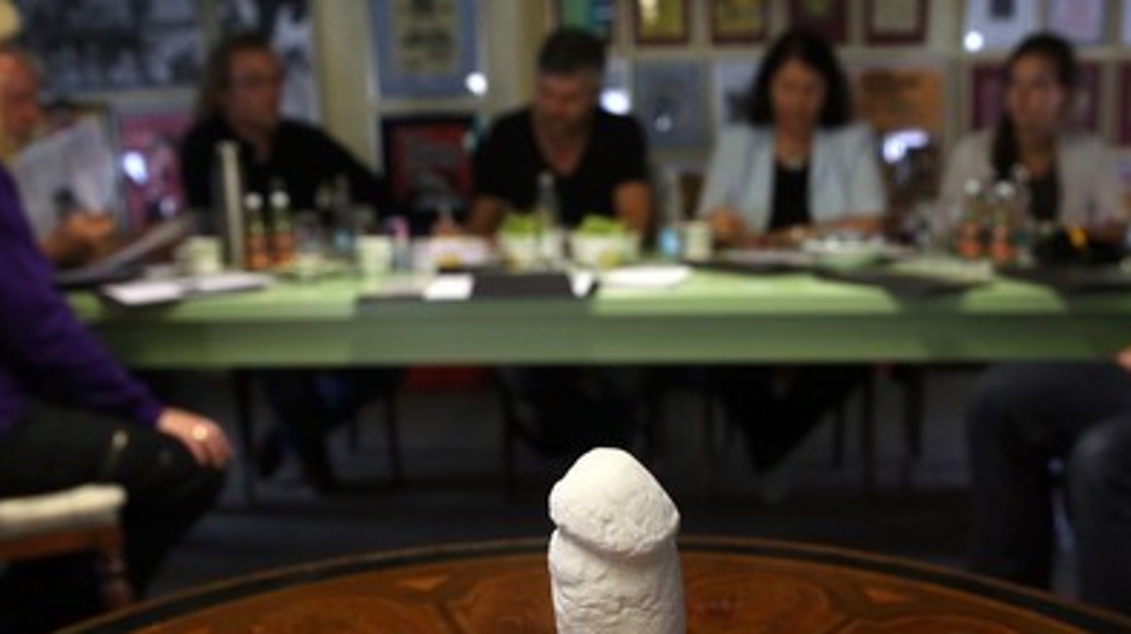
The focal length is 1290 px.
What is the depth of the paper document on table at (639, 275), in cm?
276.8
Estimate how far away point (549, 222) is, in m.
3.098
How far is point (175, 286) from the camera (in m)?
2.744
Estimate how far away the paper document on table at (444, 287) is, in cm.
271.5
